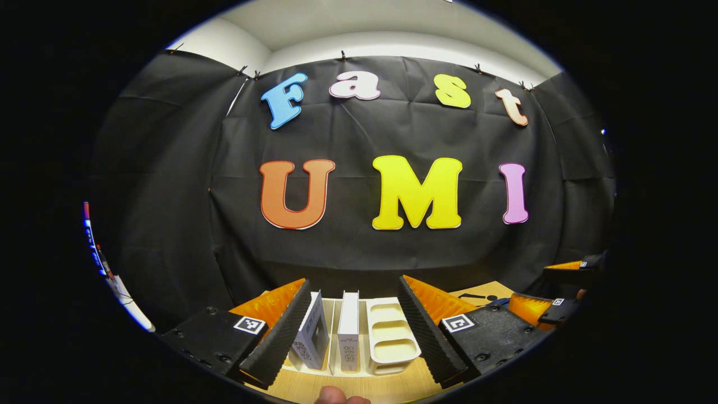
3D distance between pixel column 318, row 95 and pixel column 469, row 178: 72.3 centimeters
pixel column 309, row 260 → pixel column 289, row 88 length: 84.5 centimeters
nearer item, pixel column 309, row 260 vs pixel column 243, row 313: Pixel column 243, row 313
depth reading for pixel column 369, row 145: 59.3 centimeters
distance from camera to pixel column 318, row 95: 60.7 centimeters
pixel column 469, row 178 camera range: 58.1 centimeters
